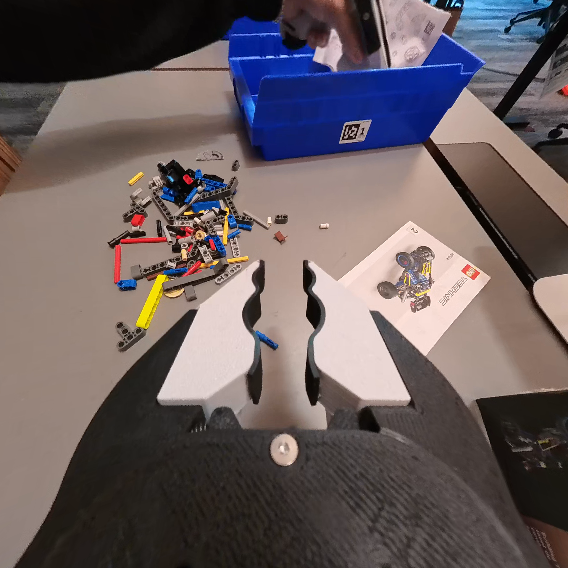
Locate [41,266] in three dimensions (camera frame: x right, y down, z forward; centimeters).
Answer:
(-24.6, -1.8, 24.2)

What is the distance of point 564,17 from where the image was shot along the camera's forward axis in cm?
134.6

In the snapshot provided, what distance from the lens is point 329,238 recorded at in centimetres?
27.8

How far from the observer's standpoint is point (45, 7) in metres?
0.213

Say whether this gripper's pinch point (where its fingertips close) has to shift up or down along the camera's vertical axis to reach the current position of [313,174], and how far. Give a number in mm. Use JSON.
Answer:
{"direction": "up", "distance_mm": 139}

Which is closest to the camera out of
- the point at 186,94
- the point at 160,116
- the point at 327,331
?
the point at 327,331

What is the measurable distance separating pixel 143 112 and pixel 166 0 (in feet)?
0.613

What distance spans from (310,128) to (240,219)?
15.9 centimetres

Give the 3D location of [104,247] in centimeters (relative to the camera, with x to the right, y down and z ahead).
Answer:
(-19.3, -3.9, 25.7)

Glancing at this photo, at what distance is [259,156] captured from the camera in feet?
1.137

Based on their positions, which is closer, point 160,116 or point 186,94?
point 160,116

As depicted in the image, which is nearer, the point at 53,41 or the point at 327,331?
the point at 327,331

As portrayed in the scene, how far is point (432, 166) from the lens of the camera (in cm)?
35.3

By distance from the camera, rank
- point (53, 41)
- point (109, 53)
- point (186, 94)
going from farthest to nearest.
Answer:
point (186, 94) → point (109, 53) → point (53, 41)

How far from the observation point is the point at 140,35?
25.2cm

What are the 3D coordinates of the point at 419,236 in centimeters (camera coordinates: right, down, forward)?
(16.0, -5.6, 28.0)

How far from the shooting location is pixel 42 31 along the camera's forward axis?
0.224 m

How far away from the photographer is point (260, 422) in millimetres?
186

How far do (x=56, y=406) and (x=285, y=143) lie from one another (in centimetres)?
36.3

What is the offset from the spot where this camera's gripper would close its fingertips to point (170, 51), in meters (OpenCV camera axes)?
(-0.131, -0.254, 0.123)

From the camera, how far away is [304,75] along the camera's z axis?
253 millimetres

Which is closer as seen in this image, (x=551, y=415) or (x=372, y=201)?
(x=551, y=415)

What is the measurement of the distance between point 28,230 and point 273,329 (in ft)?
0.961

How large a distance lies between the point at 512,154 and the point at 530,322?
0.998ft

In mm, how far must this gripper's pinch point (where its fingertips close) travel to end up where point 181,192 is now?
202

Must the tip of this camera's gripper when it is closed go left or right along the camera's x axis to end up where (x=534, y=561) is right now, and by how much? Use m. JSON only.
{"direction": "right", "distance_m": 0.042}

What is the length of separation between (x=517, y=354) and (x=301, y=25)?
44.6 centimetres
